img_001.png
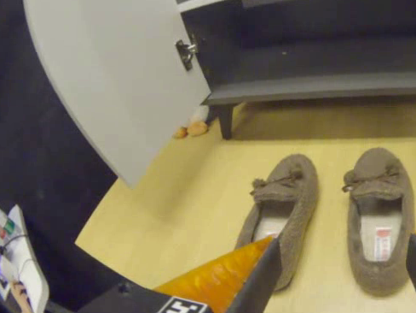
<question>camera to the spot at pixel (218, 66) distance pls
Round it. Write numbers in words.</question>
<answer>Twenty-one inches.</answer>
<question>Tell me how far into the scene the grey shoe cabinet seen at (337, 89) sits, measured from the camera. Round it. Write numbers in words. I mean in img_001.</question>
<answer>Fifteen inches.</answer>
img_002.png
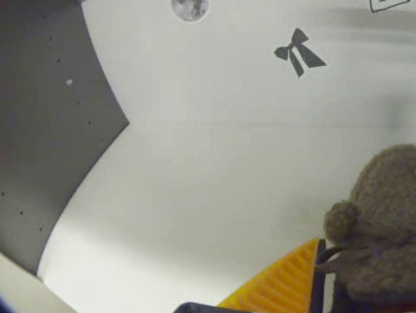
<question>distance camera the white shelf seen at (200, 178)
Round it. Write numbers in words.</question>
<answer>Ten inches.</answer>
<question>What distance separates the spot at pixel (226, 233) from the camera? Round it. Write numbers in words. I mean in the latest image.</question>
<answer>Eight inches.</answer>
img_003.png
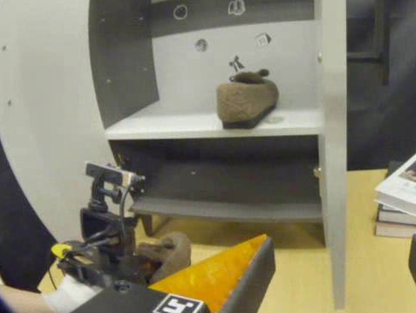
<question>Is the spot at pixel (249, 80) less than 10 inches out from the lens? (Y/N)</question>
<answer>N.</answer>
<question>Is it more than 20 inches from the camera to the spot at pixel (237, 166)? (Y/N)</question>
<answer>Y.</answer>
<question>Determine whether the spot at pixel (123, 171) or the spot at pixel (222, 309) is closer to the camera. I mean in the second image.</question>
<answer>The spot at pixel (222, 309).</answer>
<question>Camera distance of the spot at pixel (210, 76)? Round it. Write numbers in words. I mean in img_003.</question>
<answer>Twenty-nine inches.</answer>
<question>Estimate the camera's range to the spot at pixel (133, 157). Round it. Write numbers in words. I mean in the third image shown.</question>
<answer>Twenty-seven inches.</answer>
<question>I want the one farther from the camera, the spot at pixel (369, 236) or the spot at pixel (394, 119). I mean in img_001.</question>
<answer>The spot at pixel (394, 119).</answer>
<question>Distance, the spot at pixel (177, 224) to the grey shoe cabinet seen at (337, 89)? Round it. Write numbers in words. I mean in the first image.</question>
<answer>Fifteen inches.</answer>
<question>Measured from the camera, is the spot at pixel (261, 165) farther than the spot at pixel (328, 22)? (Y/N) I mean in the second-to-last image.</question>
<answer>Y.</answer>
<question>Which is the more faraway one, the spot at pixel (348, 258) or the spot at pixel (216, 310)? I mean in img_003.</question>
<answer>The spot at pixel (348, 258).</answer>
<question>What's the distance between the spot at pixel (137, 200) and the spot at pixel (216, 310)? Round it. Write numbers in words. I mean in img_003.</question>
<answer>Twenty-five inches.</answer>
